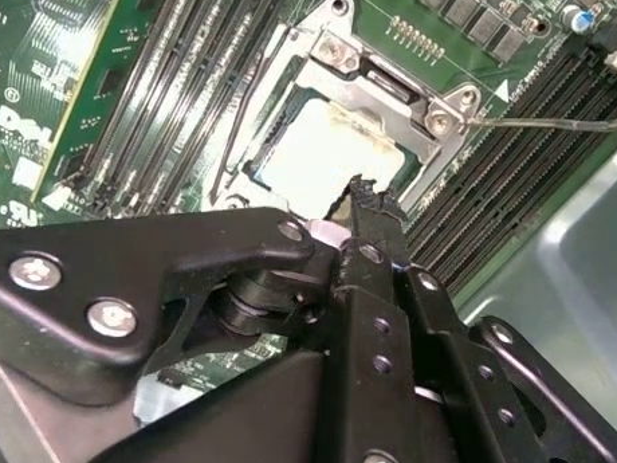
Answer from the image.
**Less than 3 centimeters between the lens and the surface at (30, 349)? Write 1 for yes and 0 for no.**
0

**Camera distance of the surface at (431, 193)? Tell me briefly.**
Depth: 21.1 centimeters.

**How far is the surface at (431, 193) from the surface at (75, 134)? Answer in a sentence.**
I get 13.0 centimeters.

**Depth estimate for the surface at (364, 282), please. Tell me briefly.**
Around 10.9 centimeters.

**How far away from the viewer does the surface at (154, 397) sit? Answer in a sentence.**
The surface at (154, 397) sits about 29.2 centimeters away.

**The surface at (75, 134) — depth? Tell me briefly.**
17.4 centimeters, roughly.

